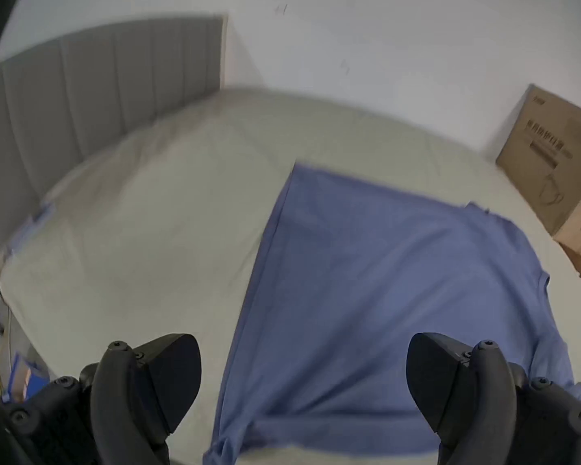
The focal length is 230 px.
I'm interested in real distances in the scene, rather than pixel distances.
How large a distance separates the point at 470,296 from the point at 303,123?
0.648 metres

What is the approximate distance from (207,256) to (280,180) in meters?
0.216

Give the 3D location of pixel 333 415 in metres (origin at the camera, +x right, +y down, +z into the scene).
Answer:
(0.041, 0.188, 0.186)

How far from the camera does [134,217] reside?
0.343 m

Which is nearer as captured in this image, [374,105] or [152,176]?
[152,176]

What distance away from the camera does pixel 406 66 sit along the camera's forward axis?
756mm

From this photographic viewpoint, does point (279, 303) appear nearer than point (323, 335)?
No

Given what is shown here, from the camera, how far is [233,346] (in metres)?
0.231

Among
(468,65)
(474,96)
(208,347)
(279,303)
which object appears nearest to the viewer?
(208,347)

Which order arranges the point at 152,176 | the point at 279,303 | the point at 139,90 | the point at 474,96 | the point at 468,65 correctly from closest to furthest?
1. the point at 279,303
2. the point at 152,176
3. the point at 139,90
4. the point at 468,65
5. the point at 474,96

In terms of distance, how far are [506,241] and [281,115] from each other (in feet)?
2.487

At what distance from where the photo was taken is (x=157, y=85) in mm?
582

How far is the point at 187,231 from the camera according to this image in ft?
1.106

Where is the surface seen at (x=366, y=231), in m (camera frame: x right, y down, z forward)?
(0.129, -0.002, 0.375)

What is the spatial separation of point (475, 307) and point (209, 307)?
1.311 ft

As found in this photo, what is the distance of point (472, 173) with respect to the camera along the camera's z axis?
642 millimetres

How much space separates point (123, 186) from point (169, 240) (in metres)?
0.212

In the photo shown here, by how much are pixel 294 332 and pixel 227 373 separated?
0.090m

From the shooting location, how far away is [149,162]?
18.01 inches

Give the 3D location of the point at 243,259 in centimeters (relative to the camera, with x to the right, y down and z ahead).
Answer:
(-6.5, 3.8, 31.4)

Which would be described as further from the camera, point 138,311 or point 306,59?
point 306,59

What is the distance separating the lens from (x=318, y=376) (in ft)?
0.716

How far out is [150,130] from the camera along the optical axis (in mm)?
585
